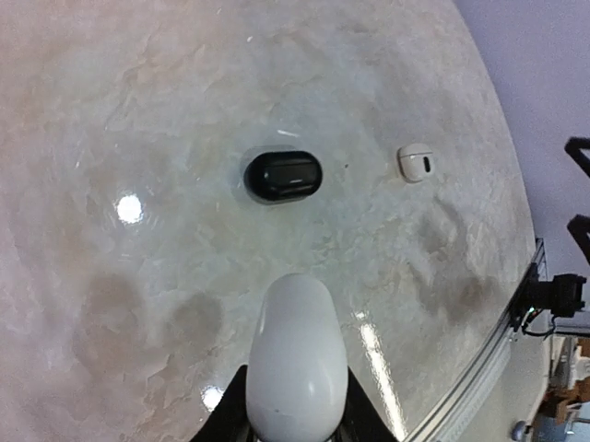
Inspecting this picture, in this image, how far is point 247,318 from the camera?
0.239 meters

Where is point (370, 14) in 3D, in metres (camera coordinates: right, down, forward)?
(0.109, -0.286, 0.371)

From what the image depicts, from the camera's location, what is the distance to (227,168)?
0.245m

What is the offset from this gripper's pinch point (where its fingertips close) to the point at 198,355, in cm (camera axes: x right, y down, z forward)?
(-7.2, 5.3, 12.3)

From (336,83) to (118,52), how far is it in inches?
8.62

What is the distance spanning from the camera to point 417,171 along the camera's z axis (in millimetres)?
341

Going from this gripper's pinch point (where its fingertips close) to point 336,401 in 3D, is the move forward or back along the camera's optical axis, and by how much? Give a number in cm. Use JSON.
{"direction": "back", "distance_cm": 2.8}

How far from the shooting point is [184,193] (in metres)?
0.225

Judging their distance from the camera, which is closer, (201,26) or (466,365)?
(201,26)

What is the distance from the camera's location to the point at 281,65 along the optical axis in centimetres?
28.2

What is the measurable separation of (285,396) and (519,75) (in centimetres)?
83.5

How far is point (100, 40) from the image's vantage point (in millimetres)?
195

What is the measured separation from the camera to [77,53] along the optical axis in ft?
0.608

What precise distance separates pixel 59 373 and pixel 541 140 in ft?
3.028

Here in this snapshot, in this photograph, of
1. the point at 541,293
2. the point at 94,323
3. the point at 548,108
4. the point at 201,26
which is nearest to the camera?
the point at 94,323

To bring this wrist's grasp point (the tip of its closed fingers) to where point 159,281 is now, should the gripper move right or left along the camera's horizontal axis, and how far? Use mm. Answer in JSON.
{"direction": "left", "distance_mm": 95}

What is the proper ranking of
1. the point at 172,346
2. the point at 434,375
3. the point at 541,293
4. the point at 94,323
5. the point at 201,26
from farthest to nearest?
the point at 541,293
the point at 434,375
the point at 201,26
the point at 172,346
the point at 94,323

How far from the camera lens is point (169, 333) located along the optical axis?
0.207 metres

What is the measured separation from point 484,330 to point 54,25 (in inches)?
26.83

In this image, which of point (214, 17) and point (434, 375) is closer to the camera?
point (214, 17)

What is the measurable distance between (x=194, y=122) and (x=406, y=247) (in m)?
0.260

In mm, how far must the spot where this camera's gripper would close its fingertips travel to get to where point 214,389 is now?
163

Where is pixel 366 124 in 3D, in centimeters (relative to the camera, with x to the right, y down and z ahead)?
(8.2, -10.2, 33.2)

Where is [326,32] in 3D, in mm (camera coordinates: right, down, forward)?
(40, -214, 320)

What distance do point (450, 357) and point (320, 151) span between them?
13.44 inches

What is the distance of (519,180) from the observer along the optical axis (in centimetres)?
59.5

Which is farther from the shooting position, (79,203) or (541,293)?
(541,293)
